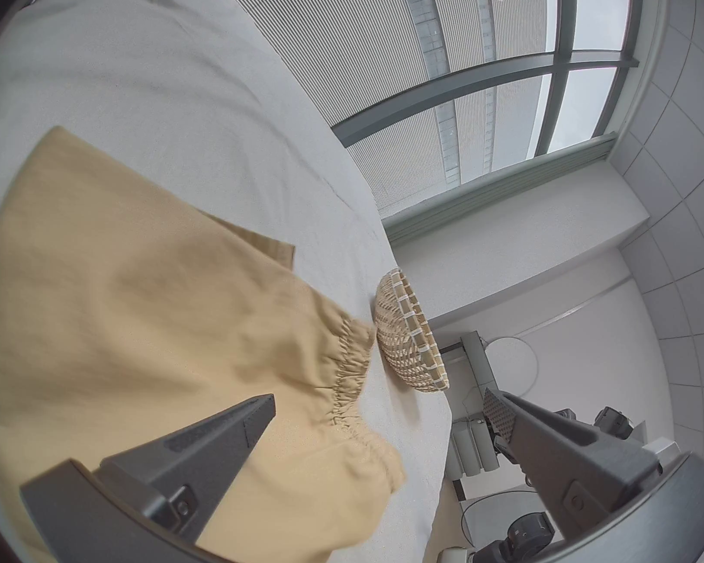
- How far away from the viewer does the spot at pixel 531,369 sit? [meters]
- Approximately 1.81 m.
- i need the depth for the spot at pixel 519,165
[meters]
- Approximately 1.49 m.
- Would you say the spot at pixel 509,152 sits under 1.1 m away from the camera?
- No.
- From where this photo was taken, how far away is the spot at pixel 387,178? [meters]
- Approximately 1.46 m.
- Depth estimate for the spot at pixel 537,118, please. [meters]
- Approximately 1.16 m.
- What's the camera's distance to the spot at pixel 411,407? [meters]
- Approximately 0.41 m.
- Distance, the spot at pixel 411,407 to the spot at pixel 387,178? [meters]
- Approximately 1.44 m.
